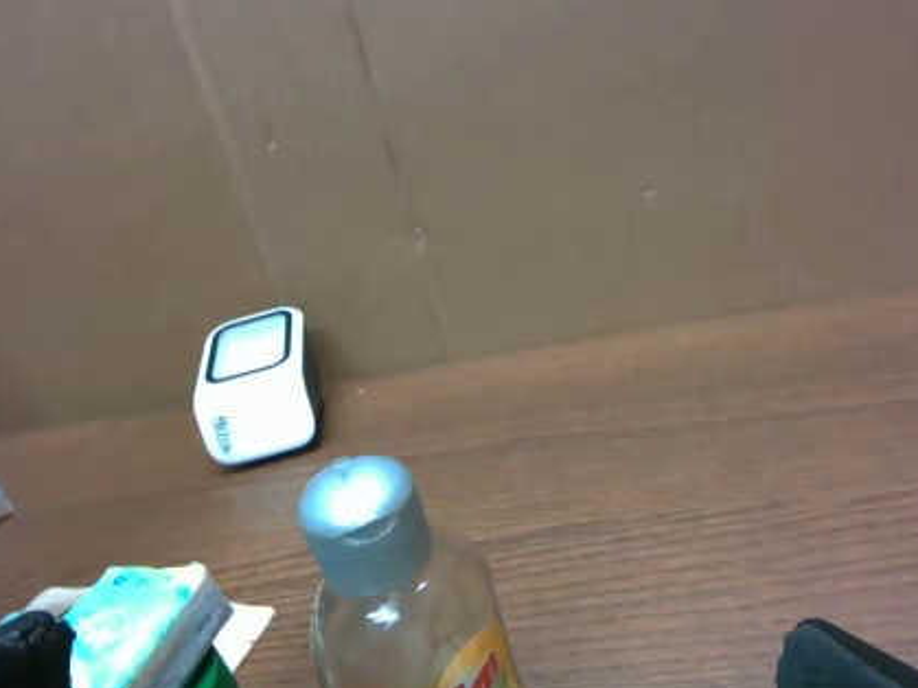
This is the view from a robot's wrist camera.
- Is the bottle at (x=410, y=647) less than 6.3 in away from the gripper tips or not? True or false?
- true
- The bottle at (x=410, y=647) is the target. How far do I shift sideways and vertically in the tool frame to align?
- left by 0.3 in and down by 2.6 in
